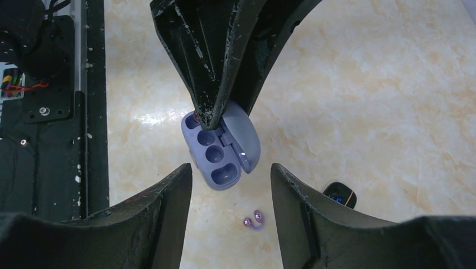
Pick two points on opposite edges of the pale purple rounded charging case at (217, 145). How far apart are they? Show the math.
Actual span ≈ 4.8 cm
Opposite edges: (193, 157), (254, 129)
Apparent span = √((254 - 193)² + (157 - 129)²) = 67 px
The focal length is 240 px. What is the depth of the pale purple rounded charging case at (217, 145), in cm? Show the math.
Distance from the camera = focal length × actual span / apparent span = 240 × 4.8 / 67 = 17.2 cm
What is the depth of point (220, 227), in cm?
34.2
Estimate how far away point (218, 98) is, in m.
0.151
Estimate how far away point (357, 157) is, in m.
0.381
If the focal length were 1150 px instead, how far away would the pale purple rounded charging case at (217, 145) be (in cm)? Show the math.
Distance from the camera = focal length × actual span / apparent span = 1150 × 4.8 / 67 = 82.4 cm
